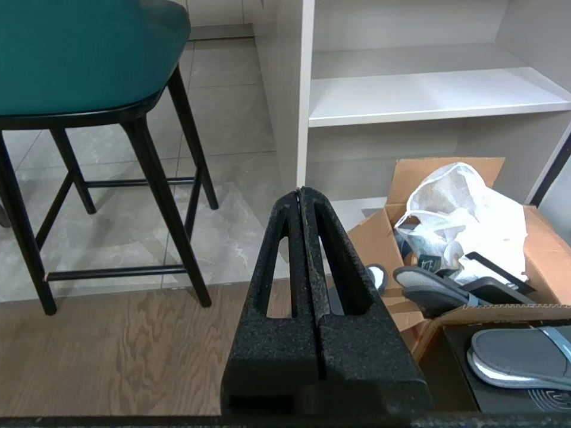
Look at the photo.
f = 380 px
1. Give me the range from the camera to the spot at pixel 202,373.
about 836 millimetres
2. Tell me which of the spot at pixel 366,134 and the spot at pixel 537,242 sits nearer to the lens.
the spot at pixel 537,242
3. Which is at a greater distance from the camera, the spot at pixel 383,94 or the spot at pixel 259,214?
the spot at pixel 259,214
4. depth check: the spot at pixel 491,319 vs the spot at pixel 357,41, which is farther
the spot at pixel 357,41
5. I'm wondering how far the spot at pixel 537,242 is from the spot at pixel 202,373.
about 777 millimetres
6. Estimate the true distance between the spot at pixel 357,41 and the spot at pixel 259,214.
about 568 millimetres
